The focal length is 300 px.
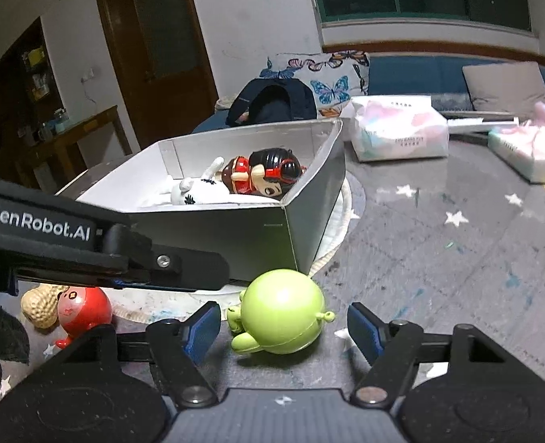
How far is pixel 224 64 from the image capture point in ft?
6.380

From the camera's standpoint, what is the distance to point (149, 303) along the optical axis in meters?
0.244

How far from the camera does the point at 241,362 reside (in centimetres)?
17.7

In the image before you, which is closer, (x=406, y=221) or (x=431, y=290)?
(x=431, y=290)

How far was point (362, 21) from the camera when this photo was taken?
6.319 feet

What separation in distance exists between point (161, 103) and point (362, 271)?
2.674 meters

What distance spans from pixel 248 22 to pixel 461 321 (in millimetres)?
2163

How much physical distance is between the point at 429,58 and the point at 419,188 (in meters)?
1.768

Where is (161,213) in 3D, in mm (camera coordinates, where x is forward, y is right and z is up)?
(221, -87, 7)

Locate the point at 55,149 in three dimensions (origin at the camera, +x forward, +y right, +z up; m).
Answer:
(1.736, -1.605, 0.549)

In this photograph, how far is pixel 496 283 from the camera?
0.564ft

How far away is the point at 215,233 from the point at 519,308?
0.228m

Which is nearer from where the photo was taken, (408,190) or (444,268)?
(444,268)

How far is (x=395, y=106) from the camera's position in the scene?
347 mm

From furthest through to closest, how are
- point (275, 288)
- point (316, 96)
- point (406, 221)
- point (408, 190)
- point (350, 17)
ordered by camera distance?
1. point (350, 17)
2. point (316, 96)
3. point (408, 190)
4. point (406, 221)
5. point (275, 288)

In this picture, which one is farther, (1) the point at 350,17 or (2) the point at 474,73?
(1) the point at 350,17

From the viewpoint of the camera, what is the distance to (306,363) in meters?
0.167

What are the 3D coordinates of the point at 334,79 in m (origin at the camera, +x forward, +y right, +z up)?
(1.515, 0.342, 0.798)

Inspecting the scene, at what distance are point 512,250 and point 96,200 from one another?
18.17 inches

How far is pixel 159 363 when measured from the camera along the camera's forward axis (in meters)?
0.068

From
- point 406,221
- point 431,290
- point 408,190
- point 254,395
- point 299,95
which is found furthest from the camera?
point 299,95

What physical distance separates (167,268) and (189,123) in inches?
102.32

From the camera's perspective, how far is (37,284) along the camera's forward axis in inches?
12.23
